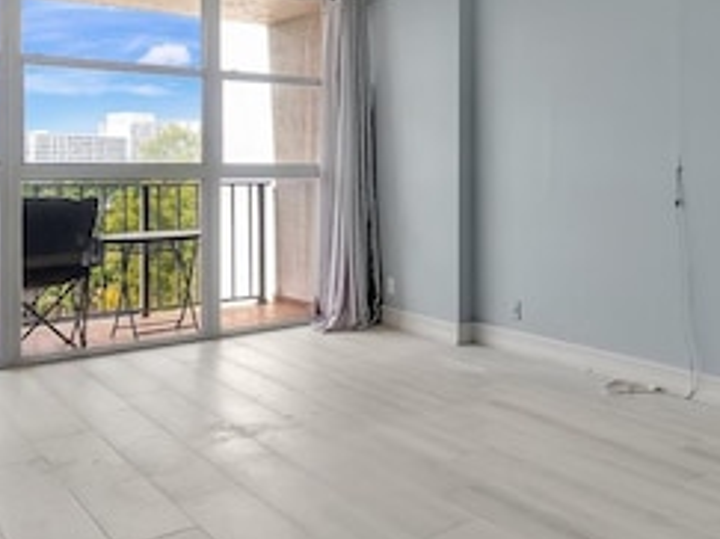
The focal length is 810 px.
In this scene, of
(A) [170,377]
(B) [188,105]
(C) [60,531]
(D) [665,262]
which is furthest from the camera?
(B) [188,105]

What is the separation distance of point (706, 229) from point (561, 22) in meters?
1.64

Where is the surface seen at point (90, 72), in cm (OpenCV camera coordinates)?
(-165, -128, 544)

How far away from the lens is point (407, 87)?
5.90m

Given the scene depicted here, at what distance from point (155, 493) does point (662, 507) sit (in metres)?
1.81

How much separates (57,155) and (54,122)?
8.0 inches

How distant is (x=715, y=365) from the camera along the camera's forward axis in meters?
3.93

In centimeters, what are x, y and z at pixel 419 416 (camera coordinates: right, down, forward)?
(32, 68, 399)

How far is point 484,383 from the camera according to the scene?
4530mm

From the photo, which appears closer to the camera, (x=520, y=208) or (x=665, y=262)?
(x=665, y=262)

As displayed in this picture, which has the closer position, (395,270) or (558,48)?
(558,48)

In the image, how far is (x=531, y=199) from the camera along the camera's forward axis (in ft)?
16.6

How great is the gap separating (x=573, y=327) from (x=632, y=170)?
106cm

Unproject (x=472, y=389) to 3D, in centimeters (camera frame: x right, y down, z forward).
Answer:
(64, 63, 442)

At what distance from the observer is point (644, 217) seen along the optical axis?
14.0 ft

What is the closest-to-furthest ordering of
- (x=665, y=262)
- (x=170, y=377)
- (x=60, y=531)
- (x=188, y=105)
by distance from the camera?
(x=60, y=531) → (x=665, y=262) → (x=170, y=377) → (x=188, y=105)

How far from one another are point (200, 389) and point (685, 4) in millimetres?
3304

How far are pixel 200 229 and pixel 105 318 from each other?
105 centimetres

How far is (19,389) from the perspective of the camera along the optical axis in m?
4.86

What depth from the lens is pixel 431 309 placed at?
585 cm

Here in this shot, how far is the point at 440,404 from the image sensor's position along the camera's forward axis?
164 inches

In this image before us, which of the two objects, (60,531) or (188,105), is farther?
(188,105)

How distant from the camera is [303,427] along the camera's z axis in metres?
3.90
